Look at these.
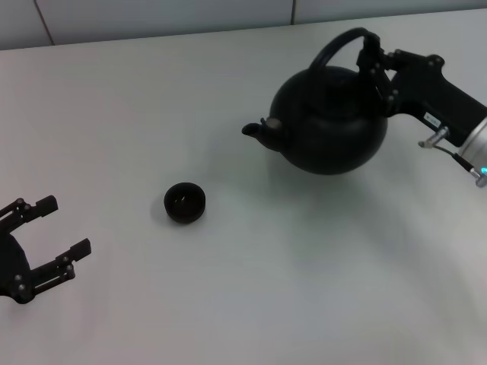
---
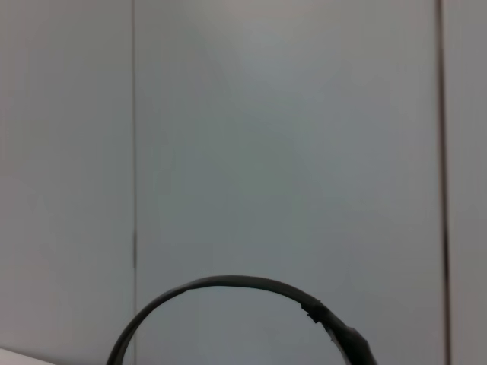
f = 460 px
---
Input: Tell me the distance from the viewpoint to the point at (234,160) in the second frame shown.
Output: 53.1 cm
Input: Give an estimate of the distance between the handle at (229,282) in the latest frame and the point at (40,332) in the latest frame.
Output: 36.3 cm
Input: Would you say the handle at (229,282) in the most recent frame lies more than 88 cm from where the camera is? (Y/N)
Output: N
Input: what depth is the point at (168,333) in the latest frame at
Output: 58.6 cm
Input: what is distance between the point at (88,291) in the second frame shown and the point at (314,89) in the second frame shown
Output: 43.2 cm
